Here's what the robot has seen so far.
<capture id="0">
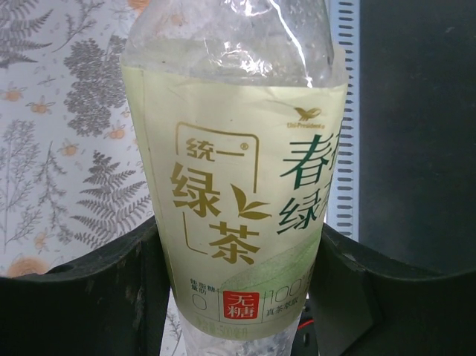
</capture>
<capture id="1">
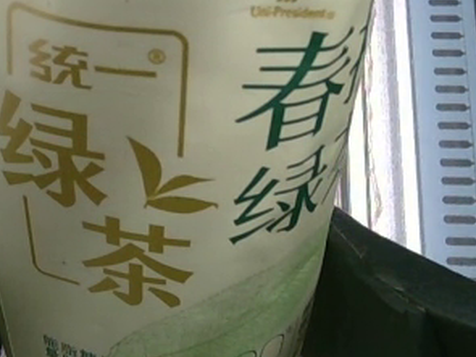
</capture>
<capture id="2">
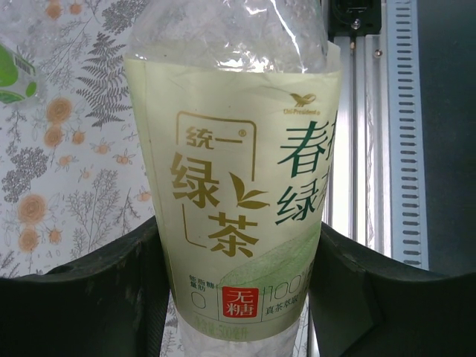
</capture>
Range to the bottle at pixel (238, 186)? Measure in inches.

2.8 inches from the camera.

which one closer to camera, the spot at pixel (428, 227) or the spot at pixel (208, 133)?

The spot at pixel (208, 133) is nearer.

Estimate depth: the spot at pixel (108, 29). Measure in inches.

Approximately 17.7 inches.

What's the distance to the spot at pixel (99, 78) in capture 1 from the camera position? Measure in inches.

That's 2.6 inches.

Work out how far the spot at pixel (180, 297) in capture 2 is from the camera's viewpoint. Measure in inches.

It's roughly 4.3 inches from the lens.

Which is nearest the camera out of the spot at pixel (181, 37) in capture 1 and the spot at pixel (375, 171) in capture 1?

The spot at pixel (181, 37) in capture 1, I think.

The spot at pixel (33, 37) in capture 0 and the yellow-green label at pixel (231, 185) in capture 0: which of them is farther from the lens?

The farther one is the spot at pixel (33, 37) in capture 0.

